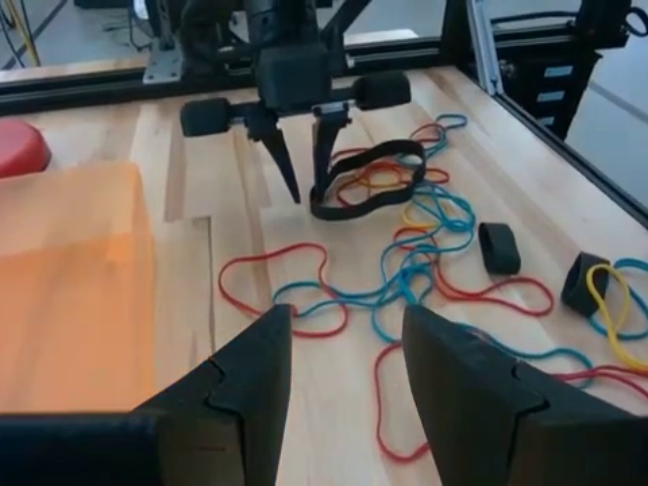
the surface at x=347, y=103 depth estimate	14 inches
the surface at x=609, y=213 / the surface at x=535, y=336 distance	7 inches
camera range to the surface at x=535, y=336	12 inches
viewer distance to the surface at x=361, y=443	10 inches
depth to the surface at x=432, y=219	15 inches
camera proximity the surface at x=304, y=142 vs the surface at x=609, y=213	the surface at x=609, y=213
